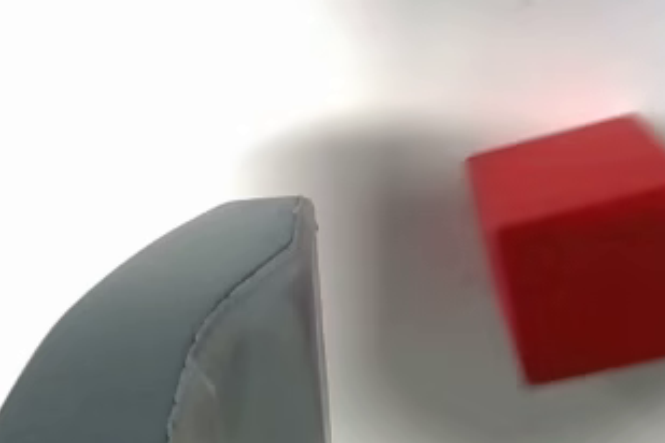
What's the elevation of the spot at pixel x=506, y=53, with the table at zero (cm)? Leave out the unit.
0.0

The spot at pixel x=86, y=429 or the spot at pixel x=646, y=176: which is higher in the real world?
spot at pixel x=86, y=429

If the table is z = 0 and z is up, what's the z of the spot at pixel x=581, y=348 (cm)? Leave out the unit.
3.9

